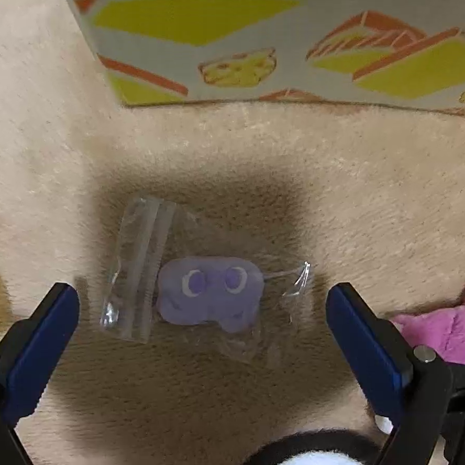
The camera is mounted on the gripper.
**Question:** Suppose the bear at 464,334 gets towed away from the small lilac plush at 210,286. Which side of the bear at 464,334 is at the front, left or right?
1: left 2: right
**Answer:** 2

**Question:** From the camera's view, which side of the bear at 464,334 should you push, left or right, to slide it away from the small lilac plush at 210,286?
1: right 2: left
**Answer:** 2

